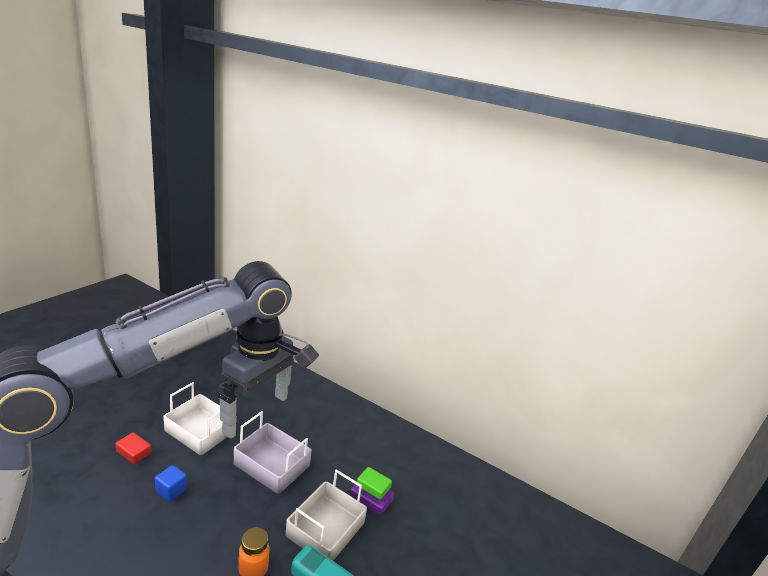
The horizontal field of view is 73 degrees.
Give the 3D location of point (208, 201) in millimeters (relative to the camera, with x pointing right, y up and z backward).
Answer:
(-710, 350, -2091)

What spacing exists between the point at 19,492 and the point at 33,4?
7.433 ft

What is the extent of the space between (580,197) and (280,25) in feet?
3.72

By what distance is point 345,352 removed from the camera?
2.06 metres

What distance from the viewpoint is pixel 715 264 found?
129.4cm

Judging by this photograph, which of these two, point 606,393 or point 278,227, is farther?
point 278,227

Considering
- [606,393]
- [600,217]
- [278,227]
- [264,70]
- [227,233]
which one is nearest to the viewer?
[600,217]

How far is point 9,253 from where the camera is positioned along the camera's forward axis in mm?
2363

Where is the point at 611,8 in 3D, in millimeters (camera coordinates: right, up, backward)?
(463, 569, -1053)

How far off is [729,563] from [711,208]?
86.2cm

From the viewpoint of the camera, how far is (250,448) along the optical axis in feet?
4.28

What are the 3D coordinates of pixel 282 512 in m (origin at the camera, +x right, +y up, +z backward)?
(-0.229, -0.506, -1.166)

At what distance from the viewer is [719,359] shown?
4.457 ft

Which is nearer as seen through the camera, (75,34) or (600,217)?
(600,217)

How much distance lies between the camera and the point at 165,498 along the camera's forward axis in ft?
3.76

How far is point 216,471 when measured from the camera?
4.071 ft

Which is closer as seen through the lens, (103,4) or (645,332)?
(645,332)

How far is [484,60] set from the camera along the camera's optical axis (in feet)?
4.68

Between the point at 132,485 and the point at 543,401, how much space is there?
1.20 meters

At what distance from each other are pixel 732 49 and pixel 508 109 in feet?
1.70

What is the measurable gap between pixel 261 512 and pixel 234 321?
0.64 meters

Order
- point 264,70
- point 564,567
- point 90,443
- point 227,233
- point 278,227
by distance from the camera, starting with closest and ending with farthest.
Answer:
1. point 564,567
2. point 90,443
3. point 264,70
4. point 278,227
5. point 227,233

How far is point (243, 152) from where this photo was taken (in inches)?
78.90
